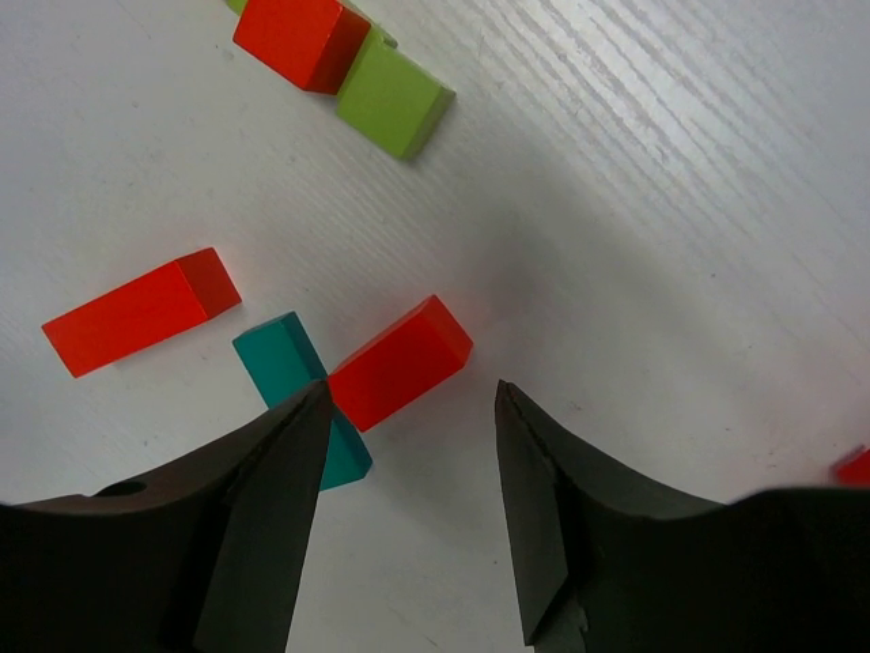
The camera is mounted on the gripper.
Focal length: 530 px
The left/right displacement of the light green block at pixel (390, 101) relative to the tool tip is 0.8 centimetres to the left.
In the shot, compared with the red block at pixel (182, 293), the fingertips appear lower.
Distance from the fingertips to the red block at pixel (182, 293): 10.4 centimetres.
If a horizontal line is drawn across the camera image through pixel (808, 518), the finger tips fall above it.
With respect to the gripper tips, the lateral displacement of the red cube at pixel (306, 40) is 3.0 centimetres to the left.
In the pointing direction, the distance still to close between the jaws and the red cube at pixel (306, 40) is 7.3 centimetres.
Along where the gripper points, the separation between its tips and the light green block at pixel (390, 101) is 7.2 centimetres.
